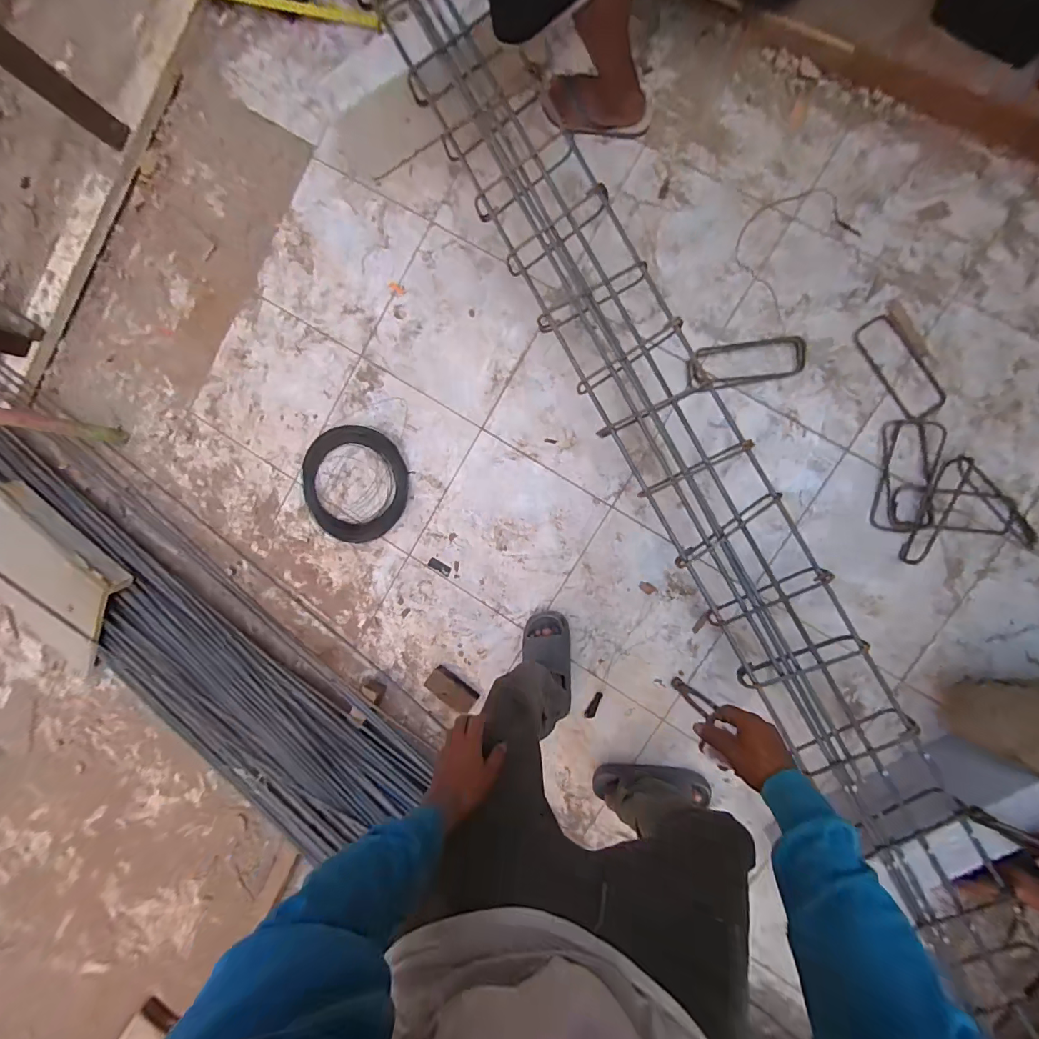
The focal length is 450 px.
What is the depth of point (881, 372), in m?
1.025
